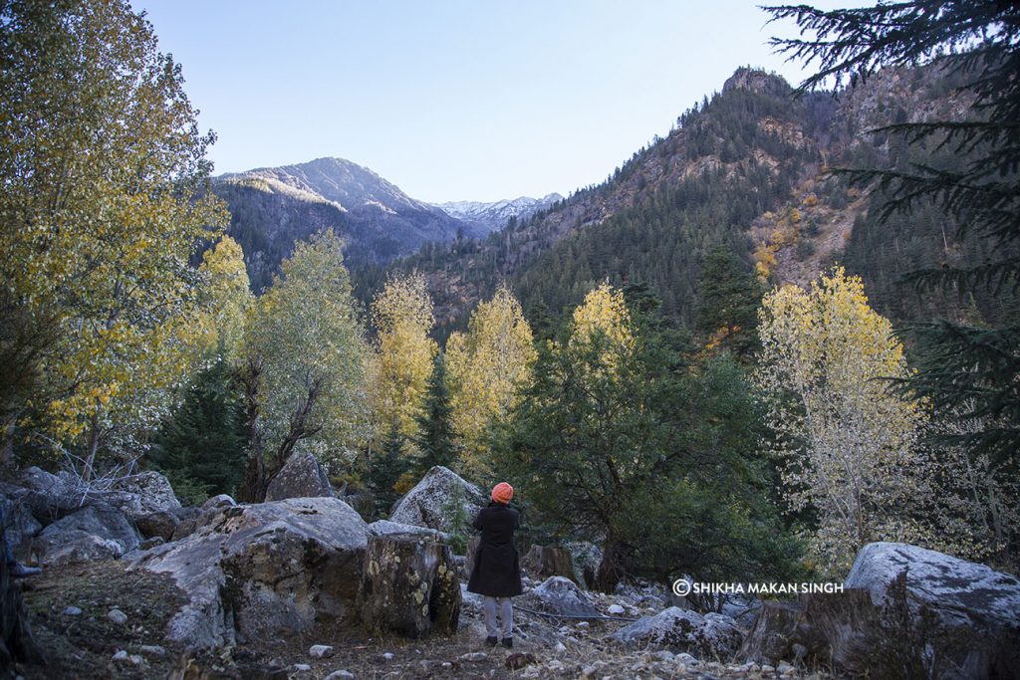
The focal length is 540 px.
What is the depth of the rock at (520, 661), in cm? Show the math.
Opposite edges: (505, 665), (534, 656)
Real size ~ 29.1 cm
Size in the image = sqrt((534 - 505)**2 + (665 - 656)**2) = 30 px
Distance = focal length * real size / size in the image = 540 * 29.1 / 30 = 523.8 cm
